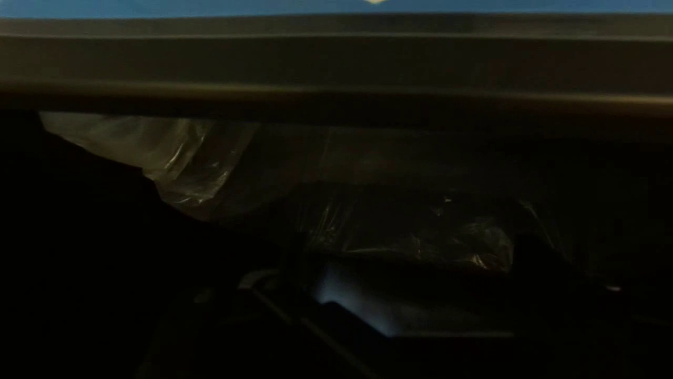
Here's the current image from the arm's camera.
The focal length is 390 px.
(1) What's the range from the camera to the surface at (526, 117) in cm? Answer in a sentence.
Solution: Seen from the camera, the surface at (526, 117) lies at a depth of 9.6 centimeters.
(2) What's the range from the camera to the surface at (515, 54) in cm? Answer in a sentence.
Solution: Seen from the camera, the surface at (515, 54) lies at a depth of 9.7 centimeters.
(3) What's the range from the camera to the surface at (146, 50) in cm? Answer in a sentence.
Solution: Seen from the camera, the surface at (146, 50) lies at a depth of 11.9 centimeters.
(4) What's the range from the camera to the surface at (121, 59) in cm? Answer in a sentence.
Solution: Seen from the camera, the surface at (121, 59) lies at a depth of 12.0 centimeters.
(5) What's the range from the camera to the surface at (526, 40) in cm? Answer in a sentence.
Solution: Seen from the camera, the surface at (526, 40) lies at a depth of 9.7 centimeters.
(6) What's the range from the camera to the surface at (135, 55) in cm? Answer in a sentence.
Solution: Seen from the camera, the surface at (135, 55) lies at a depth of 11.9 centimeters.
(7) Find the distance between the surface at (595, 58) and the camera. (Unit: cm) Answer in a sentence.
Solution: From the viewpoint of this photo, the surface at (595, 58) is 9.3 centimeters away.
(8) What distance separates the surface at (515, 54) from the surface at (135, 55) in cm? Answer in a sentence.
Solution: The surface at (515, 54) and the surface at (135, 55) sit about 10.9 centimeters from each other.
